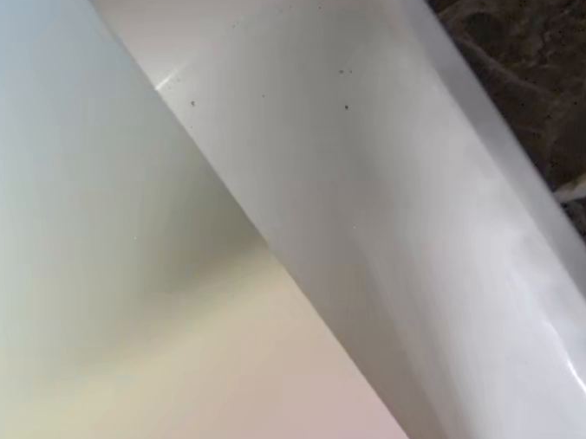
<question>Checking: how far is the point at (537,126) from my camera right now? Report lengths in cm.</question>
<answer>Roughly 19.3 cm</answer>
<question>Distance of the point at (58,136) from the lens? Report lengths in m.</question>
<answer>Roughly 0.106 m</answer>
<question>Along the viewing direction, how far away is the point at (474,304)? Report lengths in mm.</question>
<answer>Roughly 202 mm</answer>
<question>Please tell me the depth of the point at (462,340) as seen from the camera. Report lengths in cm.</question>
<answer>Roughly 20.4 cm</answer>
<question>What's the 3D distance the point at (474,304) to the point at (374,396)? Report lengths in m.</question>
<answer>Roughly 0.072 m</answer>
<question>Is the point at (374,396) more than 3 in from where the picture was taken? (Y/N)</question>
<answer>Y</answer>
